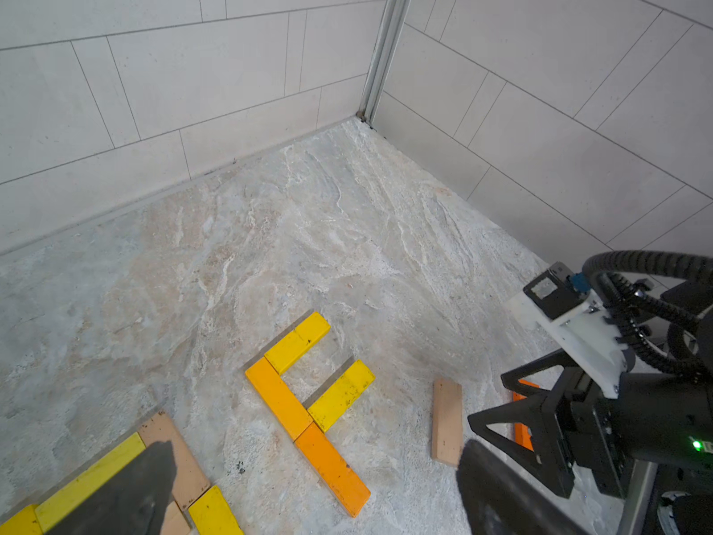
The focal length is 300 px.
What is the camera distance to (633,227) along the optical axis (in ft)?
1.88

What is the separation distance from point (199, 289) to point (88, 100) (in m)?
0.25

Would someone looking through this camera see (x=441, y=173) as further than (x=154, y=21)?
Yes

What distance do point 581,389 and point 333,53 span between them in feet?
2.03

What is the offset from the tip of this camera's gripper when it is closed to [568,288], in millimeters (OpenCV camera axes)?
(167, -39, 153)

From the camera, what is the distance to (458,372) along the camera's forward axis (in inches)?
16.43

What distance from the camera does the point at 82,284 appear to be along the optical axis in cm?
33.2

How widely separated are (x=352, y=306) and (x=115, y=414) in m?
0.30

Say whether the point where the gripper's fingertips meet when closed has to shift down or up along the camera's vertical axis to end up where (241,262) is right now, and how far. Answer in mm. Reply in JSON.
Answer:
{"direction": "up", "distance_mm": 60}

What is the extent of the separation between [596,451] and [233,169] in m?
0.55

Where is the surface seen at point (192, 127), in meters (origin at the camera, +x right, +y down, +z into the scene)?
(-0.262, -0.208, 0.449)

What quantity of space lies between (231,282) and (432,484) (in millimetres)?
331

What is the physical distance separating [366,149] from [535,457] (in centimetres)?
56.2

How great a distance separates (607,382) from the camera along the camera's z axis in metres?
0.23

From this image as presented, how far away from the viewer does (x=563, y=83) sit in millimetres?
539

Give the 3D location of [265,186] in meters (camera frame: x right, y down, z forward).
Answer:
(-0.164, -0.132, 0.511)

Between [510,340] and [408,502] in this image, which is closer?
[408,502]

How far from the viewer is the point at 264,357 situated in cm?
33.7

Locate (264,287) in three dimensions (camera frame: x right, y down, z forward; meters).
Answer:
(-0.131, 0.027, 0.403)

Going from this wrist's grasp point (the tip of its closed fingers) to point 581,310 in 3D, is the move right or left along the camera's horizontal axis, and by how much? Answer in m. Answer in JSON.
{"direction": "right", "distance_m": 0.172}

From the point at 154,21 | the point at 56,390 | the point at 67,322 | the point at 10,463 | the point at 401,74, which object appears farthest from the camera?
the point at 401,74

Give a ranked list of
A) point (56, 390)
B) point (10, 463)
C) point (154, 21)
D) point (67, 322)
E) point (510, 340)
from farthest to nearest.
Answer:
point (510, 340), point (154, 21), point (67, 322), point (56, 390), point (10, 463)

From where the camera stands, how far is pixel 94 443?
0.26 metres

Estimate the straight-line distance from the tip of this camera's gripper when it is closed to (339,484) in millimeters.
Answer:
253

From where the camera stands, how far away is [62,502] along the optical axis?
0.718 feet

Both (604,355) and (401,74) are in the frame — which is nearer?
(604,355)

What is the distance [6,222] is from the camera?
0.32 metres
